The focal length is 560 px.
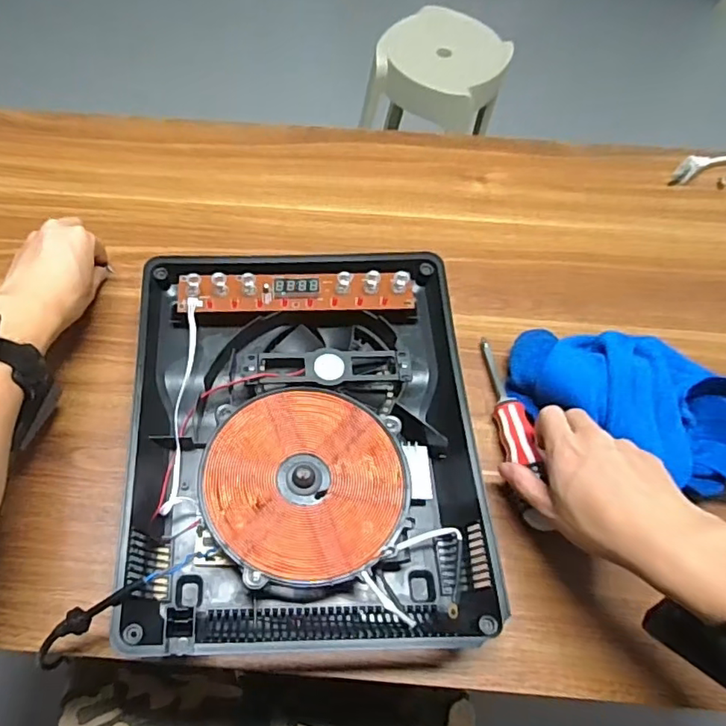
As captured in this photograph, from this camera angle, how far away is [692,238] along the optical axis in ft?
2.232

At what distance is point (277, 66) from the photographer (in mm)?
2468

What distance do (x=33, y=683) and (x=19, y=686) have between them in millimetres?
22

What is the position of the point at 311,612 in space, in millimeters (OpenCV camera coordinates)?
(-41, 193, 402)

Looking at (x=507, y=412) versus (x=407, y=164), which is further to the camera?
(x=407, y=164)

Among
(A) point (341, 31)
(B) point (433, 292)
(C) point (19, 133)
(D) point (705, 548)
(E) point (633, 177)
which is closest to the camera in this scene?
(D) point (705, 548)

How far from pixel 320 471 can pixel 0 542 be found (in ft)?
0.895

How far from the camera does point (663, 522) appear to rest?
0.367m

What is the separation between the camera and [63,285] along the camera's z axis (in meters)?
0.433

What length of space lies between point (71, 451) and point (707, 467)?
529mm

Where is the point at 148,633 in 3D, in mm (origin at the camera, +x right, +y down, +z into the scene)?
(-150, 189, 347)

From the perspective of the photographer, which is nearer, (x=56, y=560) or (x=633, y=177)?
(x=56, y=560)

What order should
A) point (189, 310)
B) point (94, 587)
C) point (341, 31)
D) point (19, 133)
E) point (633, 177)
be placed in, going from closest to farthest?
point (94, 587) < point (189, 310) < point (19, 133) < point (633, 177) < point (341, 31)

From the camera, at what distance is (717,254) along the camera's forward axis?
67.5 cm

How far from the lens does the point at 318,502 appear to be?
0.407 m

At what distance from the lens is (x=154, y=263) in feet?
1.621

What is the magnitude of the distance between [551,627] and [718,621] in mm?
128

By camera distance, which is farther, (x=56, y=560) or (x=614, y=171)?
(x=614, y=171)

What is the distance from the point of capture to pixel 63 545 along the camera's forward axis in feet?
1.334

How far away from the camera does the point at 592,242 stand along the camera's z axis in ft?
2.164

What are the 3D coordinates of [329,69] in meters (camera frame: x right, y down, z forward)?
(-0.172, -1.172, 2.477)

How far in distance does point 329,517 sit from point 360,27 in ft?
8.018

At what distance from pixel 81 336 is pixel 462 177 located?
0.450 meters
